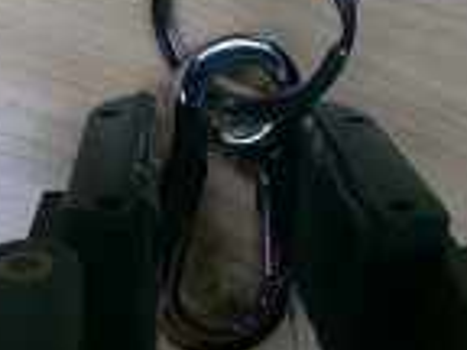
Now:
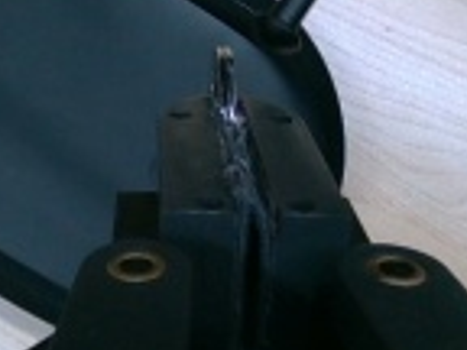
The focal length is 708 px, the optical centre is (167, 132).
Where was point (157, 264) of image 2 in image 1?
on the gripper
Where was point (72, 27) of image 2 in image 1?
out of view
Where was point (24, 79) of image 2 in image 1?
out of view
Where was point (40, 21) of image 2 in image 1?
out of view
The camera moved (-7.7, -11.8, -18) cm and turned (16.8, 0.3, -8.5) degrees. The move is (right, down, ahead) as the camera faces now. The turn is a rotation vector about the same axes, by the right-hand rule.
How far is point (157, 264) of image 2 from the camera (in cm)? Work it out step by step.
In image 1: it moves with the camera, so can't triangulate
Estimated depth ≈ 7.5 cm
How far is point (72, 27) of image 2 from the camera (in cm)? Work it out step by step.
In image 1: out of view, so can't triangulate
Estimated depth ≈ 30.6 cm
